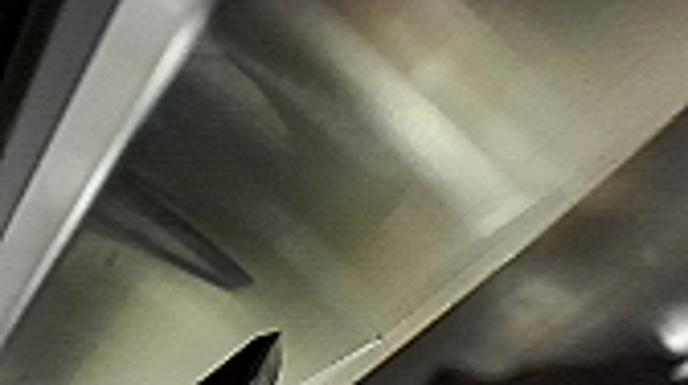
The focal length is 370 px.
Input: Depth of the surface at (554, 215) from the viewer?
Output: That's 14.8 centimetres.
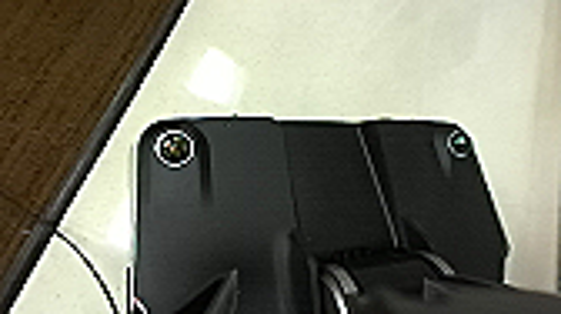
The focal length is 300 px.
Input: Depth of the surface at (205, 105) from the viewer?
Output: That's 76.6 centimetres.
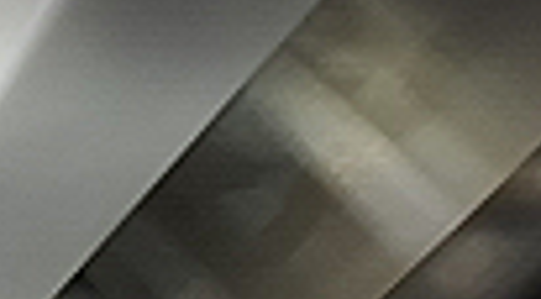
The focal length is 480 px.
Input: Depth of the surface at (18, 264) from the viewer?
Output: That's 12.1 centimetres.
